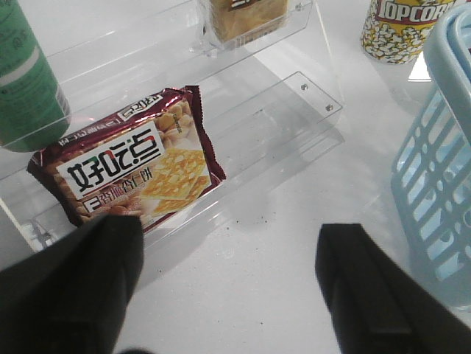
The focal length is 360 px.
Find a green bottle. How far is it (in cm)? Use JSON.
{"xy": [33, 102], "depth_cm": 26.6}
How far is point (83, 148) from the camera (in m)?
0.271
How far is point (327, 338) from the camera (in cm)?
32.1
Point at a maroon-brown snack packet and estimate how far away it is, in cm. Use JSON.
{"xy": [143, 162], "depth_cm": 30.4}
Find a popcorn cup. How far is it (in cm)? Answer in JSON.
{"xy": [398, 26], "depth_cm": 47.4}
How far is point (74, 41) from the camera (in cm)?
53.8
